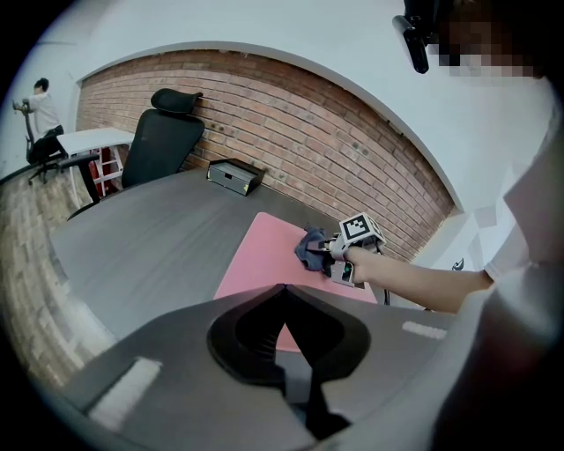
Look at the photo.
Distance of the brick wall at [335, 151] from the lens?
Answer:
I'd say 66.0 centimeters.
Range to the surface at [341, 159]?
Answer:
About 67.8 centimeters.
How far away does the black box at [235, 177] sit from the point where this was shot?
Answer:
The camera is 51.5 centimeters from the black box at [235, 177].
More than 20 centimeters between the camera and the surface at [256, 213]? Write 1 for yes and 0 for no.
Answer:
1
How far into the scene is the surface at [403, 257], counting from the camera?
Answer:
96.8 centimeters or so.
